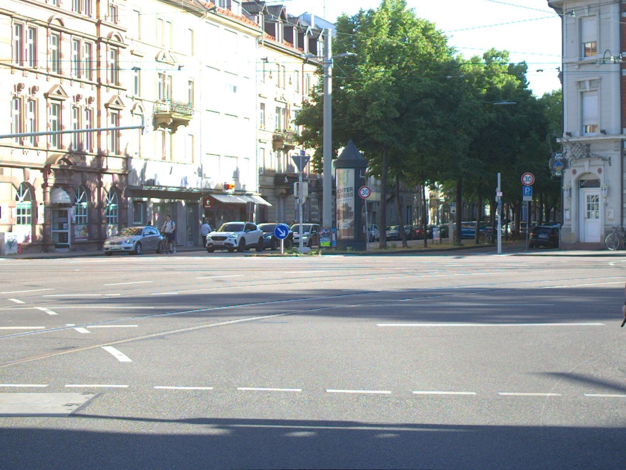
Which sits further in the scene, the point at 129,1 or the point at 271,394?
the point at 129,1

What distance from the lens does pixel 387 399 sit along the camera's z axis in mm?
10586

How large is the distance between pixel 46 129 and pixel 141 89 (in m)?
10.8

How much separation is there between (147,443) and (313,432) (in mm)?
1153

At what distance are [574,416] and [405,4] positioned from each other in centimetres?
6205

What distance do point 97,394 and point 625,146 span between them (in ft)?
163

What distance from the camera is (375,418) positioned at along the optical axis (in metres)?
9.59

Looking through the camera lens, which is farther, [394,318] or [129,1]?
[129,1]

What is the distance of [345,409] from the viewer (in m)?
9.98

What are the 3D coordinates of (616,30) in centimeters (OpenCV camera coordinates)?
(1311, -876, 5772)

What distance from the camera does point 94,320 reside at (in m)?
17.3

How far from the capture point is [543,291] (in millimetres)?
23484

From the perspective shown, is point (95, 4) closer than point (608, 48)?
No

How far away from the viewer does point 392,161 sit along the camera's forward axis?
248ft

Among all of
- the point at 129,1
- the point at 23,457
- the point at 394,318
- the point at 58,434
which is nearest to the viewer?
the point at 23,457

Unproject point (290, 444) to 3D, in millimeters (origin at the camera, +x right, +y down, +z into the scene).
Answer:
(-143, 1320, 8529)

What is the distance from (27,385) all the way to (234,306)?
887 cm

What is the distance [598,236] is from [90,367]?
1932 inches

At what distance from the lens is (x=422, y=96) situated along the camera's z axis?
68205 mm

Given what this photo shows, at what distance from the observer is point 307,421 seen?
9.45m

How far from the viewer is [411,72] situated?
6819cm

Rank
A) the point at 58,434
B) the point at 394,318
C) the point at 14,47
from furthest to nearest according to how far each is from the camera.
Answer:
the point at 14,47
the point at 394,318
the point at 58,434

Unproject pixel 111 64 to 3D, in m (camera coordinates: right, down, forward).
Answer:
(-11.08, -9.32, 73.71)
